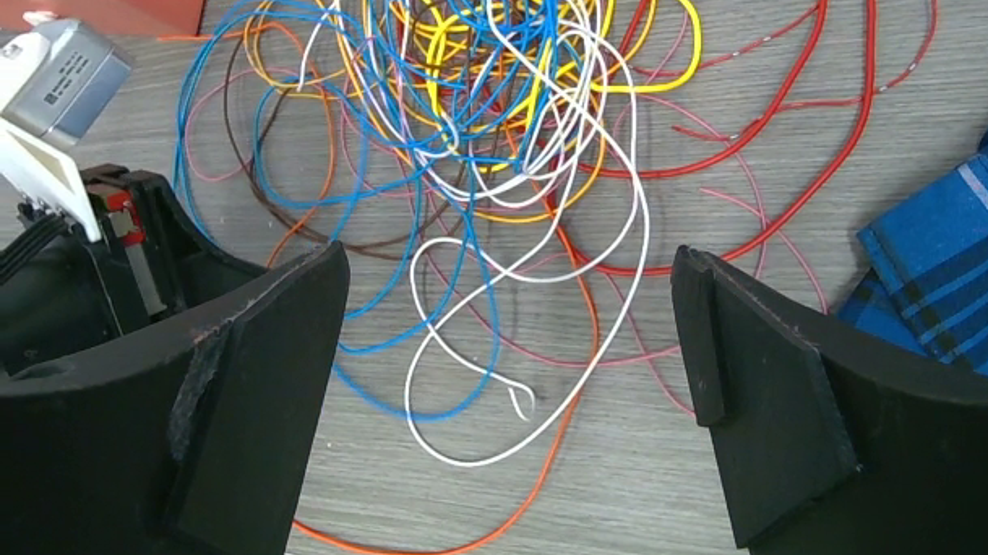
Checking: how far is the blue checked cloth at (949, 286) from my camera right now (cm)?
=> Somewhere near 22.9 cm.
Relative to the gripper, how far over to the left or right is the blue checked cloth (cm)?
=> From here, 15.9 cm right.
